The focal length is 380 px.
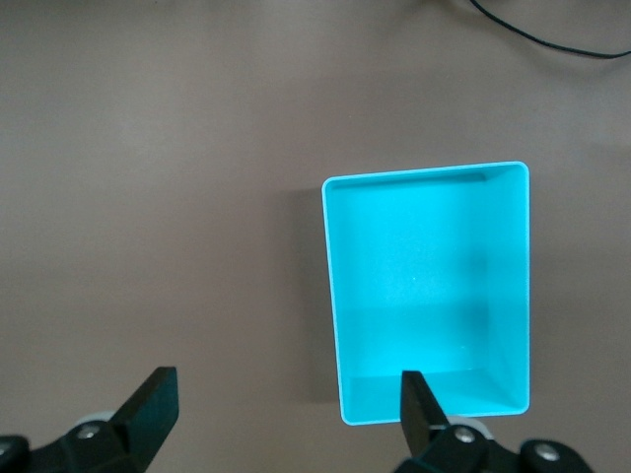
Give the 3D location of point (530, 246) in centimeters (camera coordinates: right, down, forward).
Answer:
(31.1, 1.3, 55.3)

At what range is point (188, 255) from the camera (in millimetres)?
571

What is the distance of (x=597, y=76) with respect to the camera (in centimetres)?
51.4

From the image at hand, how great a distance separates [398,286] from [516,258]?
0.536ft

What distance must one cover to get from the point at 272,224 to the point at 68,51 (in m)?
0.374

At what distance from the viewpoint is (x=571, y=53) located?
510 millimetres

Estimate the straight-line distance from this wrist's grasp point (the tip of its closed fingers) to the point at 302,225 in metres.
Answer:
0.403

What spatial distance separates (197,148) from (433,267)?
38.4 centimetres

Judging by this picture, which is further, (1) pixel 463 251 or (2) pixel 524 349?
(1) pixel 463 251

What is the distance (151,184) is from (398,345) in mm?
442

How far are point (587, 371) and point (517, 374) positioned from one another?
0.527ft

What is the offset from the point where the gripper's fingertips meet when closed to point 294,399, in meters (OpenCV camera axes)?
(-0.027, 0.197, 0.439)

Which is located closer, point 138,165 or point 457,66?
point 457,66

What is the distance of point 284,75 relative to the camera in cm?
52.6

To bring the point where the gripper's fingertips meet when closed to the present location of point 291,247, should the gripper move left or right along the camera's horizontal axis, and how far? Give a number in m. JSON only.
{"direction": "left", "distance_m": 0.028}

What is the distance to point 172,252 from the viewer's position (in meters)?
0.571

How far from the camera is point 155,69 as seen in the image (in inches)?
20.88

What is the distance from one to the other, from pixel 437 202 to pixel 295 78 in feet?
0.871

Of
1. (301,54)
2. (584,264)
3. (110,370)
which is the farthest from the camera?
(110,370)

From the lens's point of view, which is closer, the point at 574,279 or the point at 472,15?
the point at 472,15

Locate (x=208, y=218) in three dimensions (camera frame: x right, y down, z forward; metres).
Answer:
(-0.161, -0.029, 0.561)

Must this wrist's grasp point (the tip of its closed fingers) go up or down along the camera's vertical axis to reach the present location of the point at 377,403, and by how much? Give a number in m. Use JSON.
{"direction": "down", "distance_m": 0.175}

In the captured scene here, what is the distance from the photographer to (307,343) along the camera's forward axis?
0.587 meters

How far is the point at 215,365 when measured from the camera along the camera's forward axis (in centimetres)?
59.8

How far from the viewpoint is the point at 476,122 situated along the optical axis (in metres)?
0.528

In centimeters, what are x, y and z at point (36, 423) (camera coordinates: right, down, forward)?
(-46.3, 30.5, 62.3)

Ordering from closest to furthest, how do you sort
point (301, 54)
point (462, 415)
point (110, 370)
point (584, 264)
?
point (462, 415) < point (301, 54) < point (584, 264) < point (110, 370)
